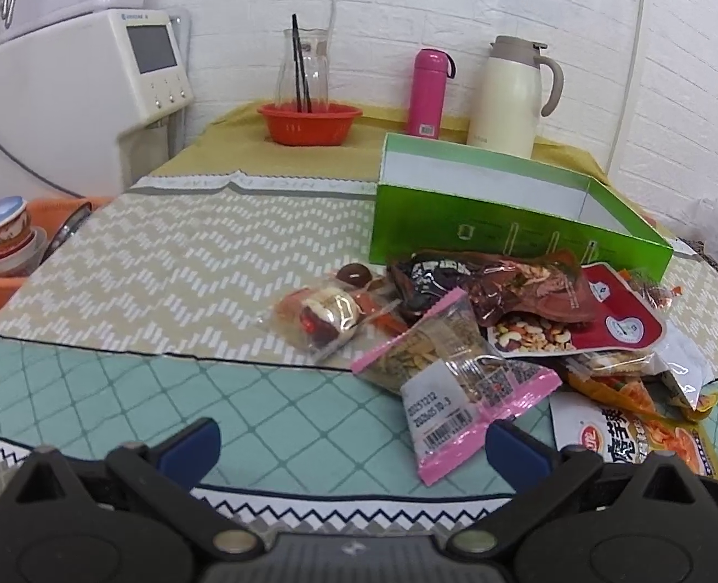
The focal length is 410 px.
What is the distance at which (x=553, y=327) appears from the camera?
224mm

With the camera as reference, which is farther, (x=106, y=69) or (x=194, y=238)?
(x=106, y=69)

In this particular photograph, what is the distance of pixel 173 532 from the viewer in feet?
0.176

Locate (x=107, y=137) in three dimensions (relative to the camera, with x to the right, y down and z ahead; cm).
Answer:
(-41.9, -26.8, 55.7)

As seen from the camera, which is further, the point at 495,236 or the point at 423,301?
the point at 495,236

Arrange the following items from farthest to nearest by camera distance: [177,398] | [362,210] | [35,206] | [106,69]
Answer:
[35,206], [106,69], [362,210], [177,398]

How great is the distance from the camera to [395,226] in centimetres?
32.0

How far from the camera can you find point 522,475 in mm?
107

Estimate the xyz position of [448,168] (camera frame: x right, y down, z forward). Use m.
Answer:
(0.110, -0.154, 0.486)

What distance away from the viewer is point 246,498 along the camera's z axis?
0.515 feet

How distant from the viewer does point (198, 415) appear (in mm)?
192

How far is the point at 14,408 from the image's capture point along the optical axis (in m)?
0.170

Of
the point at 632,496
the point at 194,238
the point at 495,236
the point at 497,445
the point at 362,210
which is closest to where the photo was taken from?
the point at 632,496

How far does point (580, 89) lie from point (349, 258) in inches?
29.75

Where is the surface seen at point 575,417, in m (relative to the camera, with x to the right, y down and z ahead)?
(0.127, 0.071, 0.206)

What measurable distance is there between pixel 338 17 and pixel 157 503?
83.9cm

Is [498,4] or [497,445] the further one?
[498,4]

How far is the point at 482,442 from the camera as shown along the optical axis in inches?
6.81

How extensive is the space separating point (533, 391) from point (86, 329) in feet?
0.911

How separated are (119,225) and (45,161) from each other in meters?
0.424

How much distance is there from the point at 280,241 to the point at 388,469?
23.4 cm

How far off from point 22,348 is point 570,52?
998 millimetres

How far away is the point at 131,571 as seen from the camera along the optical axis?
0.140ft
